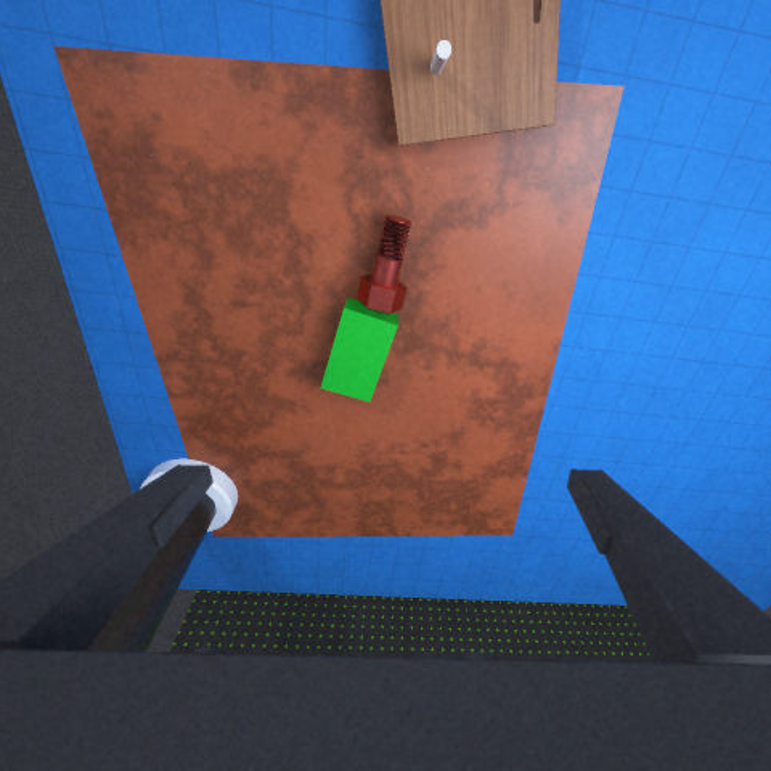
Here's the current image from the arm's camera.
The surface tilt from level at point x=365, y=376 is 0 deg.
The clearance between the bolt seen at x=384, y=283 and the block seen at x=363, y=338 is 0.2 in.
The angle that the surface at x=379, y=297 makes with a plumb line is 89 deg.
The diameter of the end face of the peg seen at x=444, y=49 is 0.3 in.
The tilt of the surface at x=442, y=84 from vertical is 90 deg.
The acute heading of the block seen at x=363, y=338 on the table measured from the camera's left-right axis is 72 deg.
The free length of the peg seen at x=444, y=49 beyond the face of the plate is 1.9 in.
